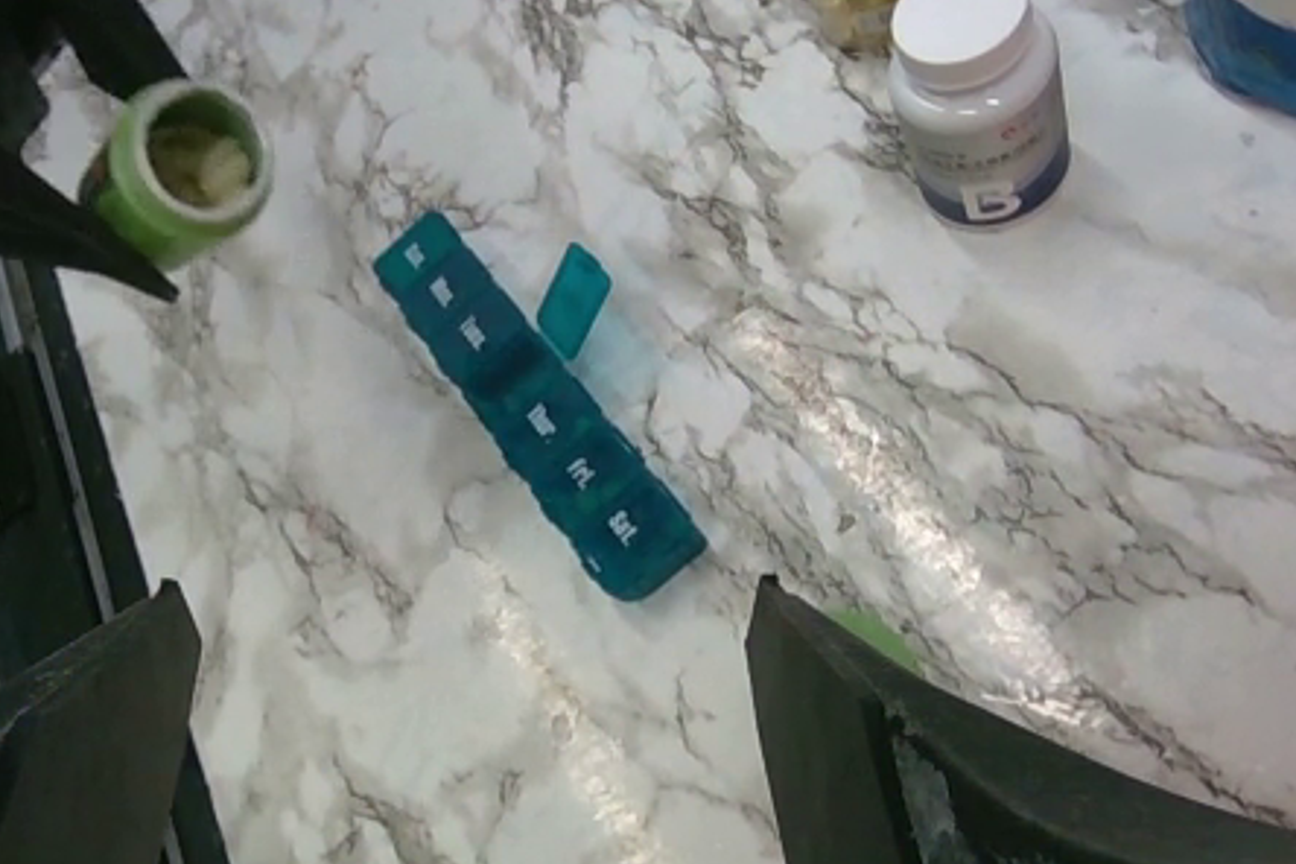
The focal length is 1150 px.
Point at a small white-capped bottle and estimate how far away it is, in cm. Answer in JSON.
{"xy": [979, 97], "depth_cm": 34.4}
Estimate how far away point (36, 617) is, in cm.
56.2
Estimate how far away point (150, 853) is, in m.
0.131
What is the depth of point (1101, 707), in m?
0.333
